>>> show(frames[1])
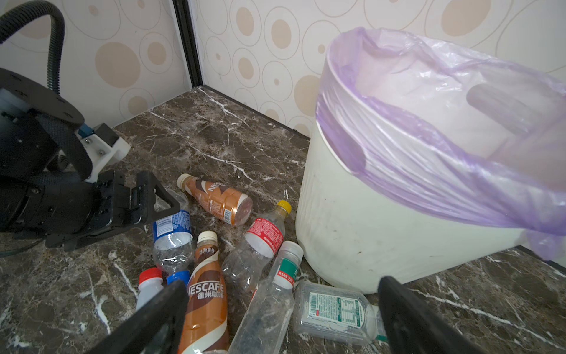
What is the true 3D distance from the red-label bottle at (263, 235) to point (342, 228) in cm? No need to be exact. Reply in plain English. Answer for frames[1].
In the real scene, the red-label bottle at (263, 235) and point (342, 228) are separated by 14 centimetres, point to point.
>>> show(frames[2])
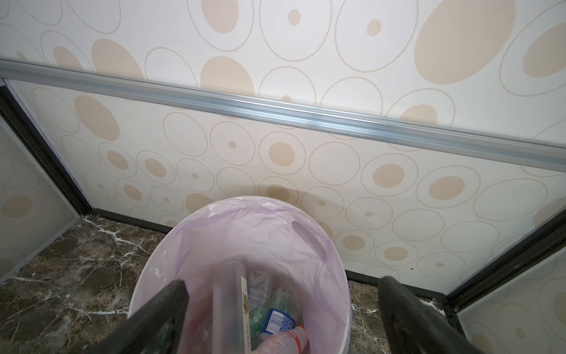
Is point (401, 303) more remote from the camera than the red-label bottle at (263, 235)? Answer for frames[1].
Nope
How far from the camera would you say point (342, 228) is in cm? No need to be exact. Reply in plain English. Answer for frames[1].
In camera coordinates, point (342, 228) has a depth of 22 centimetres.
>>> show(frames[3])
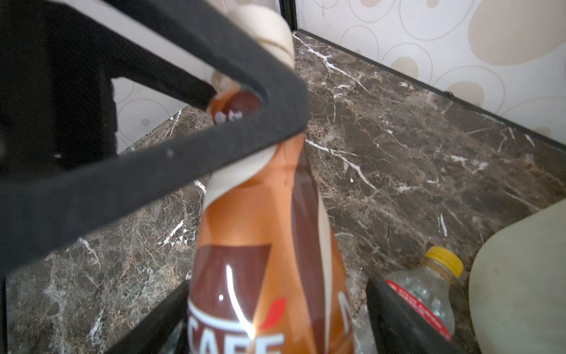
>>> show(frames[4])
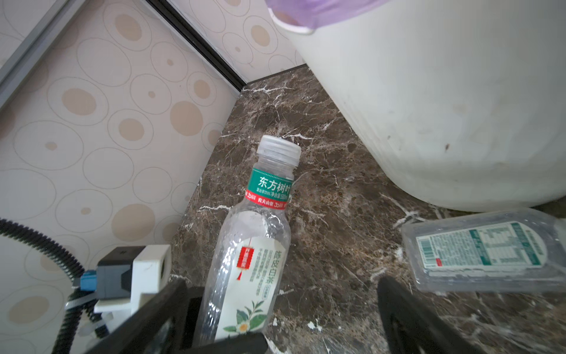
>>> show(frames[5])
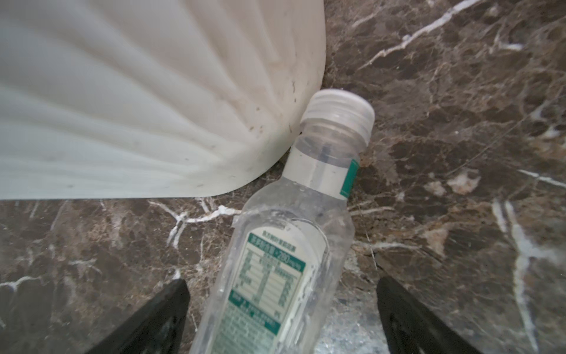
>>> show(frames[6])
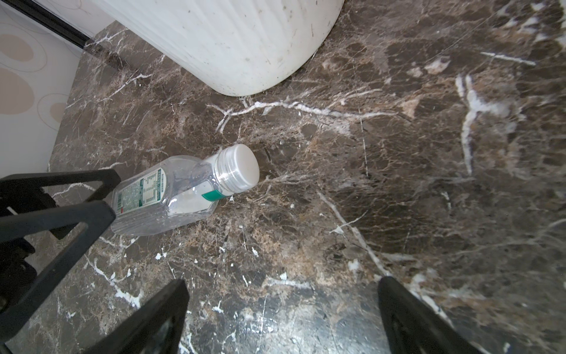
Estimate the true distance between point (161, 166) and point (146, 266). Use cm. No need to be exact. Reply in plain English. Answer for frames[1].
The estimated distance from point (146, 266) to point (161, 166) is 21 centimetres.
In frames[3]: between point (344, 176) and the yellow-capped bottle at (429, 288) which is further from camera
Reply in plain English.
For point (344, 176) versus the yellow-capped bottle at (429, 288), the deeper object is point (344, 176).
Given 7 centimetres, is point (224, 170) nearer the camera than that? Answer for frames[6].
Nope
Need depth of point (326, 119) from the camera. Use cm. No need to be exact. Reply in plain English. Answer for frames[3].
Point (326, 119) has a depth from the camera of 35 centimetres.
